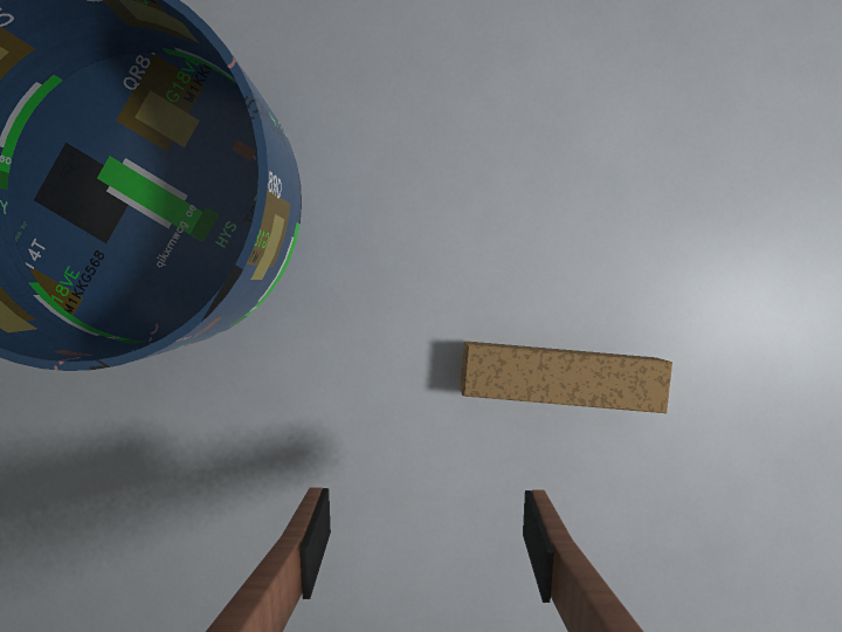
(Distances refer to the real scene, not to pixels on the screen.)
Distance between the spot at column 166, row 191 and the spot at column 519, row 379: 18 centimetres
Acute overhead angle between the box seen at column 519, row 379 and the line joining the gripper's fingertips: 5°
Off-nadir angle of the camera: 3°
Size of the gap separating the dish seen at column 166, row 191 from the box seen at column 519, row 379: 9 centimetres
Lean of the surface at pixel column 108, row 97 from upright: 90°
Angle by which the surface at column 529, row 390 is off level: 0°
